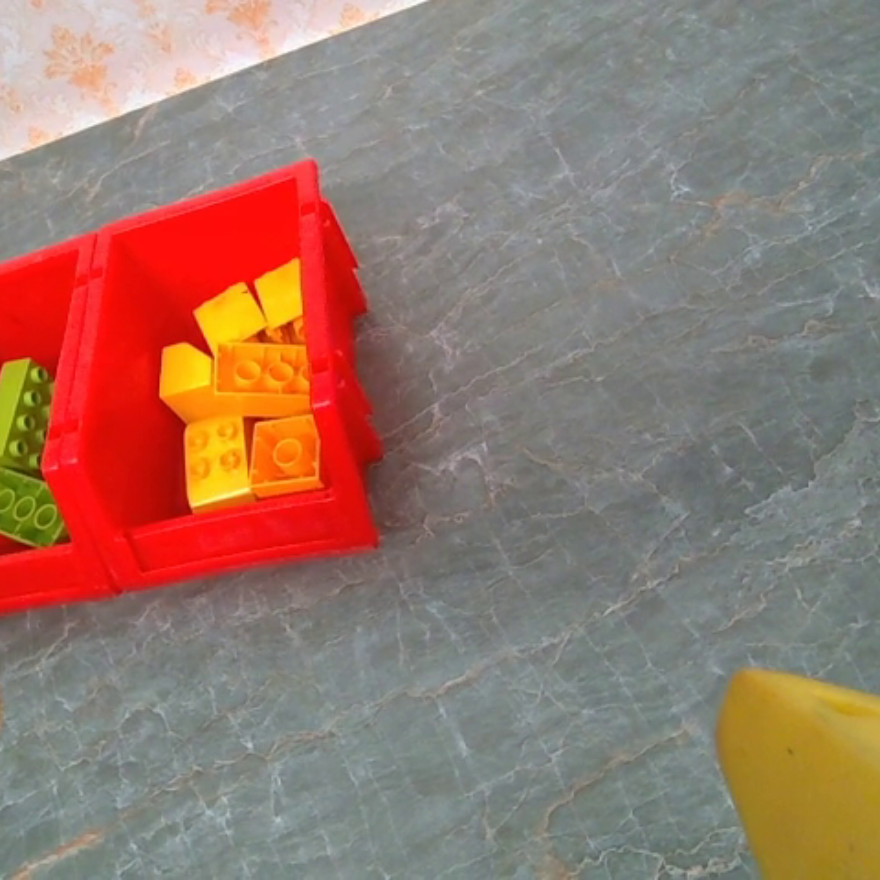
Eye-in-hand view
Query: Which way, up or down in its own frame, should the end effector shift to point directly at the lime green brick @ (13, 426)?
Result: down
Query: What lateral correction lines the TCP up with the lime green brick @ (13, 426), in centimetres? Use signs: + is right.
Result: -18.6
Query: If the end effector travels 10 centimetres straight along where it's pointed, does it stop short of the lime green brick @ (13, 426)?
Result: yes
